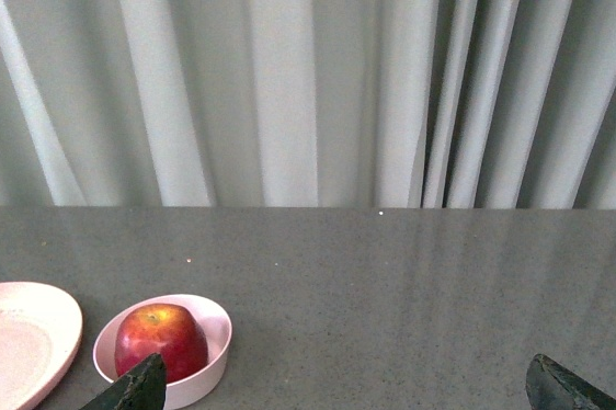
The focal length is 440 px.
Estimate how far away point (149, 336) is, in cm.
35.4
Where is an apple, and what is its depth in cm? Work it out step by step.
Position in the image: (164, 329)
Edges: (115, 343), (206, 343)
Size in the image = 206 - 115 = 91 px
Actual size: about 7.5 cm
Depth = focal length * actual size / size in the image = 440 * 7.5 / 91 = 36.3 cm
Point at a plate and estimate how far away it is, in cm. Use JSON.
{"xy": [19, 326], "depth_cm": 46.0}
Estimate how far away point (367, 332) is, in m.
0.457
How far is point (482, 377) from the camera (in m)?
0.405
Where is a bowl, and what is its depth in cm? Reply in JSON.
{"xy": [184, 391], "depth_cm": 36.2}
